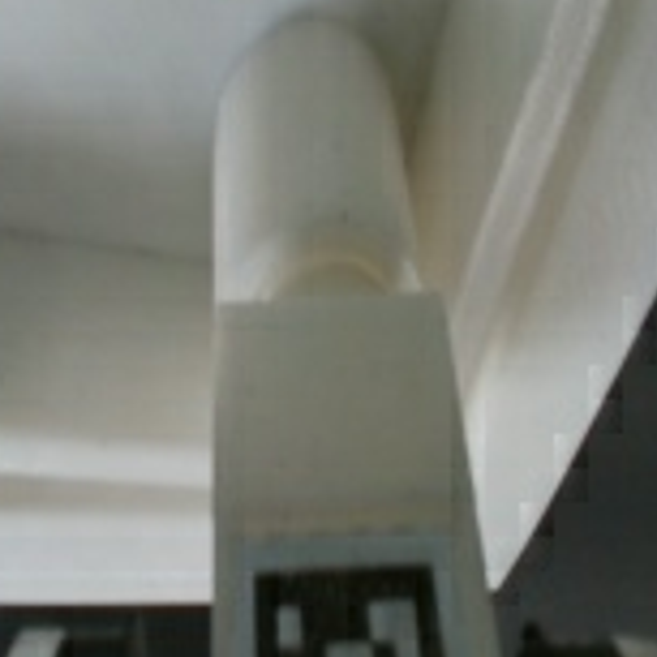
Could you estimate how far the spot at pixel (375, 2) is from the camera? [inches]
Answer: ~4.3 in
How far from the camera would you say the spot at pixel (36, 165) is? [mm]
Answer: ~115 mm
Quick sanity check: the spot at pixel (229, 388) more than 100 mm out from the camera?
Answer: nope
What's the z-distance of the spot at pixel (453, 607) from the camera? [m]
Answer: ~0.068 m
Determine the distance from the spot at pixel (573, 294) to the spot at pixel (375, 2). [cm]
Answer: ~4.0 cm
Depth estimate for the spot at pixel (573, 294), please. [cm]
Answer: ~10.6 cm
